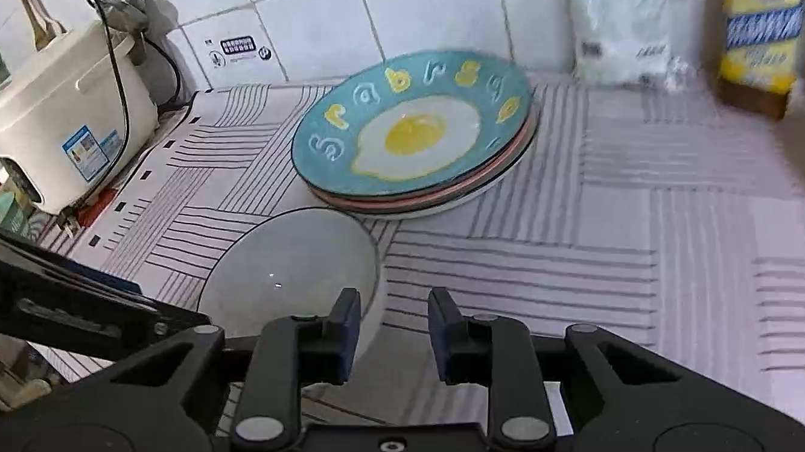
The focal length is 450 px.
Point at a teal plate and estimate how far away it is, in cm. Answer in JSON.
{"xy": [413, 122], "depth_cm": 38.4}
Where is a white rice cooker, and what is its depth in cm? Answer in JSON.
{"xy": [51, 122], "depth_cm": 44.9}
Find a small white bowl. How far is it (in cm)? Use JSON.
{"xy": [292, 266], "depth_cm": 26.8}
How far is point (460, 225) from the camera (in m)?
0.315
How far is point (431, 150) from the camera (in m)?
0.348
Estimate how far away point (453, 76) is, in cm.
40.1
